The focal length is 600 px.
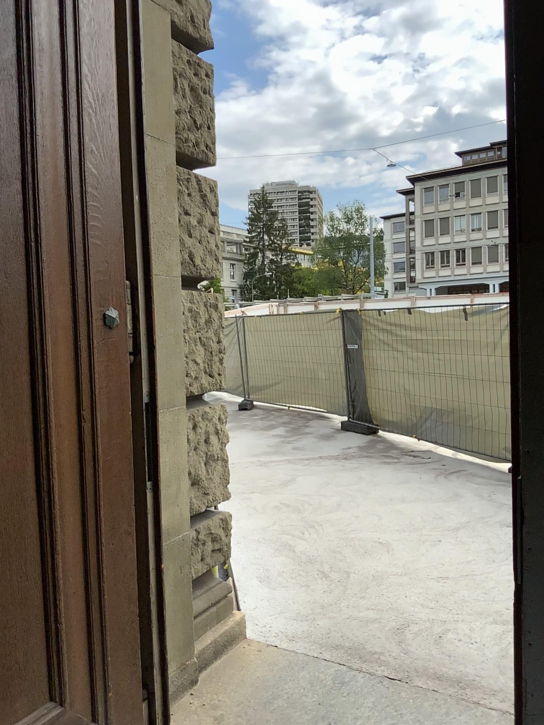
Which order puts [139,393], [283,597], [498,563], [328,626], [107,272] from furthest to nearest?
[498,563] → [283,597] → [328,626] → [139,393] → [107,272]

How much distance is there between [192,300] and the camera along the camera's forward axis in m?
2.50

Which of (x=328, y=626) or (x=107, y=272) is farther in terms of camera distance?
(x=328, y=626)

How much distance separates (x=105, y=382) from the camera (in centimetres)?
175

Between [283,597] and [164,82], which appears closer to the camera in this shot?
[164,82]

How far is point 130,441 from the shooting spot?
1.86m

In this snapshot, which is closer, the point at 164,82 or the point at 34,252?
the point at 34,252

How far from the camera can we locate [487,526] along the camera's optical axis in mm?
4469

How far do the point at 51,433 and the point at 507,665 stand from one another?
218cm

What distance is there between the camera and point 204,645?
8.50 feet

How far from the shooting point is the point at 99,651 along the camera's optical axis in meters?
1.73

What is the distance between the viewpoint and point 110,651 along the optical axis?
5.79ft

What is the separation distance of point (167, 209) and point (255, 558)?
2502 mm

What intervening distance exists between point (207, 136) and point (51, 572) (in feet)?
6.11

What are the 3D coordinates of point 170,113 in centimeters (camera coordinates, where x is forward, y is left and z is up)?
(236, 40, 96)

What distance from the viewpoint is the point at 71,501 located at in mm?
1634

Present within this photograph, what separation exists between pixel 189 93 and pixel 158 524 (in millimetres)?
1769

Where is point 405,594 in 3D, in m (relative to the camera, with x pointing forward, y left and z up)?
(3.31, -0.72, -1.29)

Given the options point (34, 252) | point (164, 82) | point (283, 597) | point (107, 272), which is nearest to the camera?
point (34, 252)

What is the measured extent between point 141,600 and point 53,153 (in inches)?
53.4

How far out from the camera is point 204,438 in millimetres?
2641

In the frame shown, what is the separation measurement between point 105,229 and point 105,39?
558 mm

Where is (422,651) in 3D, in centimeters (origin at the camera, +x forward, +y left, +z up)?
(267, -66, -129)
